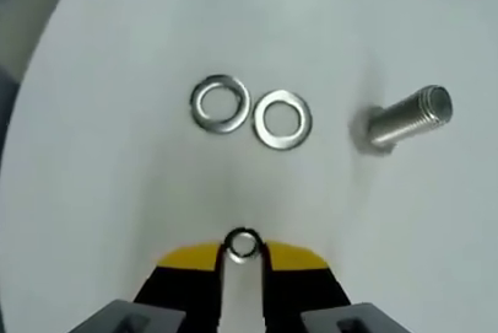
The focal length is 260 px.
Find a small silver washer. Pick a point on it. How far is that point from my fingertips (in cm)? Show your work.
Where the fingertips would meet: at (242, 248), depth ≈ 12.5 cm
Small silver washer: at (221, 127), depth ≈ 14.7 cm
Forward = object depth - fingertip depth = 14.7 - 12.5 = 2.2 cm
Right of the fingertips ≈ -1.1 cm
Down from the fingertips ≈ -6.3 cm
Total distance = √(forward² + right² + down²) = √(2.2² + (-1.1)² + (-6.3)²) = 6.8 cm
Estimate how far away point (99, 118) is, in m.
0.15
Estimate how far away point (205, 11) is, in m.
0.17
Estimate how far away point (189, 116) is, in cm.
15.0
